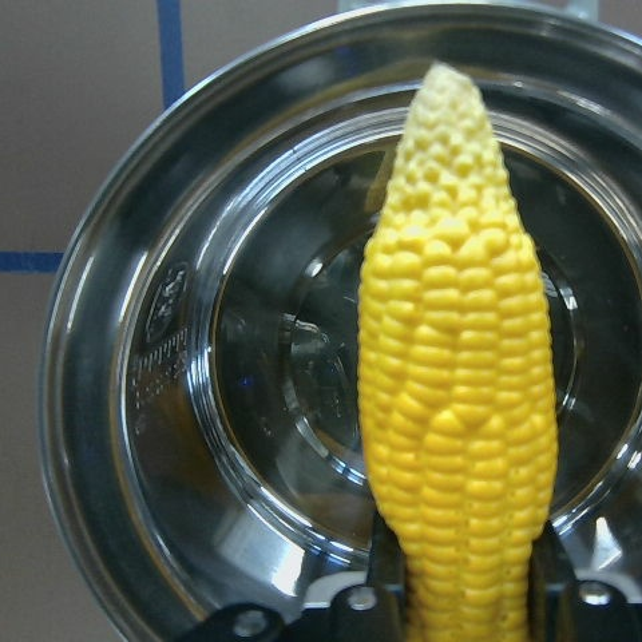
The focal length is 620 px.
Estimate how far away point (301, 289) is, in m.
0.276
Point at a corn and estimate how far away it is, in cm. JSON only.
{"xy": [455, 353], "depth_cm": 12.9}
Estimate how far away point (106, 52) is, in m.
0.279
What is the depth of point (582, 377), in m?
0.282
